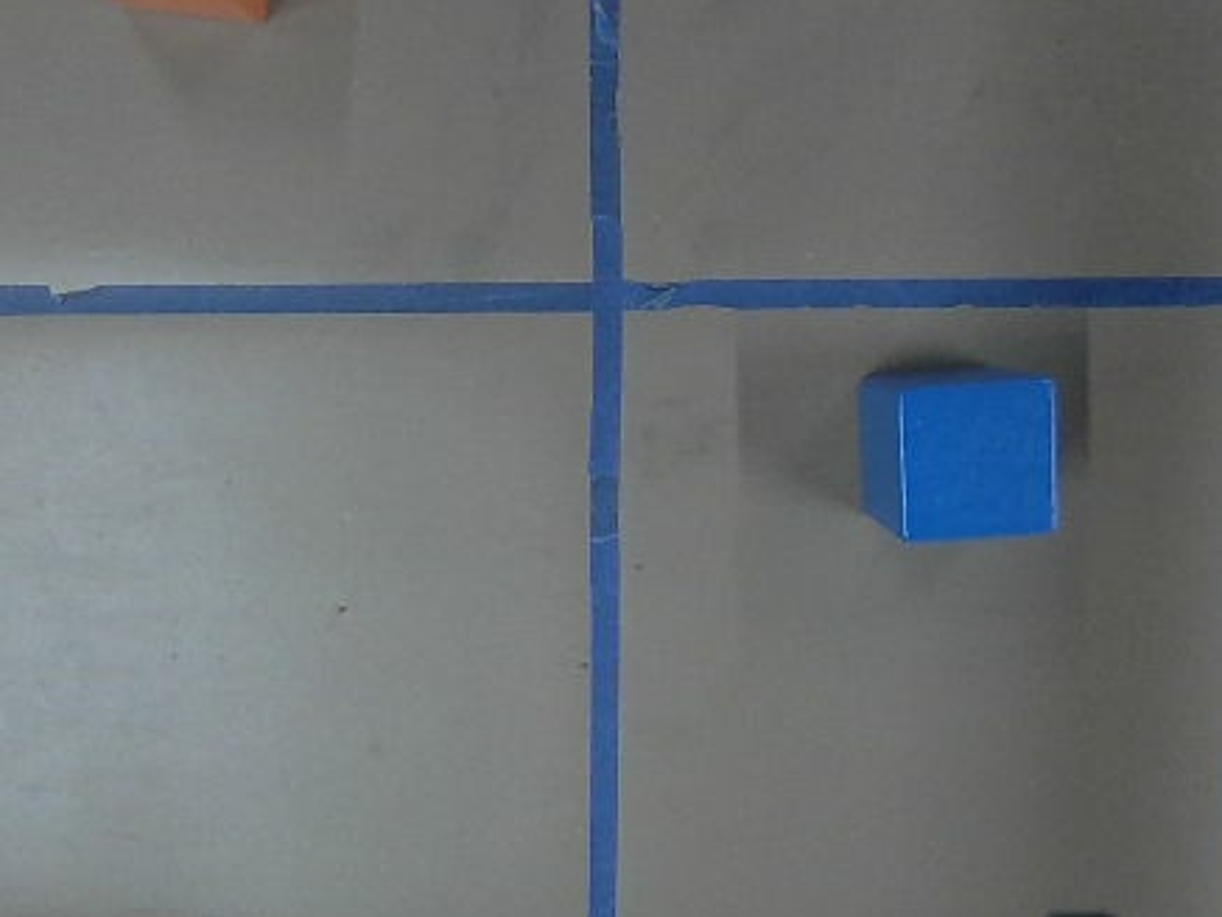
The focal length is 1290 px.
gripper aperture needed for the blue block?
That'd be about 2.5 inches.

